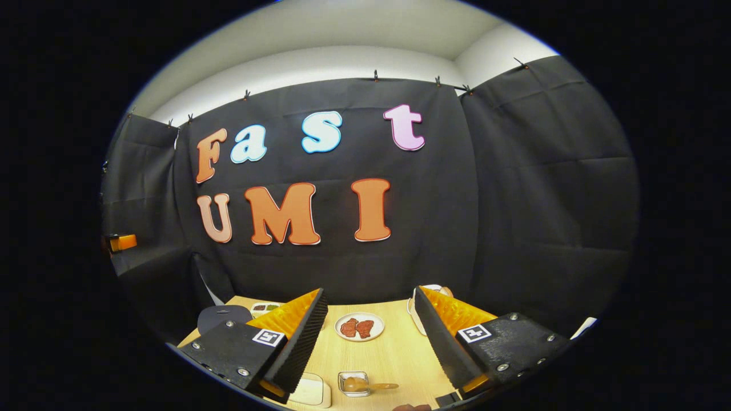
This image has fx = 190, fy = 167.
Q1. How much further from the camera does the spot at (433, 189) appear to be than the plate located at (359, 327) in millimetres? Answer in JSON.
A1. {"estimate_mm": 220}

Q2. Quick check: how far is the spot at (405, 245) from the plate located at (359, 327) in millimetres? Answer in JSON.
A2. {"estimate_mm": 476}

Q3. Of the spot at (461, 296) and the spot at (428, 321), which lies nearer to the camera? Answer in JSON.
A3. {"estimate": "spot at (428, 321)"}

